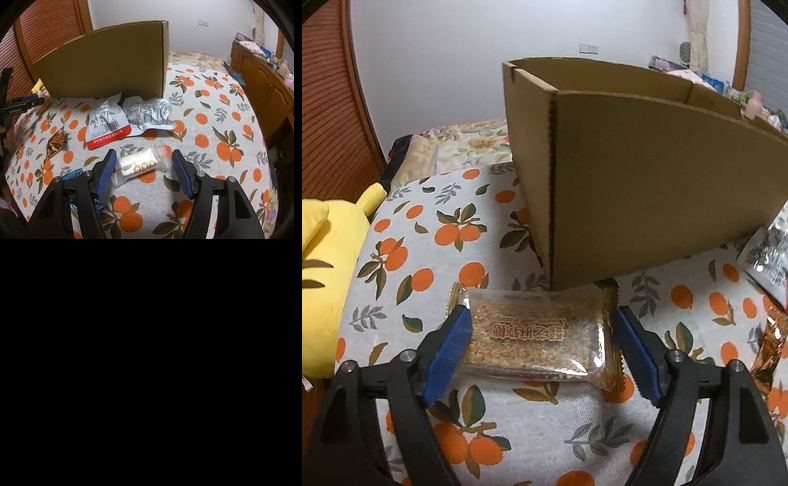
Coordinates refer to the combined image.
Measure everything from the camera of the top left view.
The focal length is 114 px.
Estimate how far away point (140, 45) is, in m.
0.111
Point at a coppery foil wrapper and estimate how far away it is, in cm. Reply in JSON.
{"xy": [55, 143], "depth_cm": 13.2}
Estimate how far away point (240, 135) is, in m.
0.127
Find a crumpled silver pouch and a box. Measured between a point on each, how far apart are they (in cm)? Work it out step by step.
Crumpled silver pouch: pixel (149, 116), depth ≈ 14.5 cm
Box: pixel (110, 64), depth ≈ 14.0 cm
Difference in the image plane ≈ 9.1 cm
Depth difference = 14.5 - 14.0 = 0.5 cm
Straight-line distance = √(difference in the image plane² + depth difference²) = √(9.1² + 0.5²) = 9.1 cm
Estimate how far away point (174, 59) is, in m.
0.951
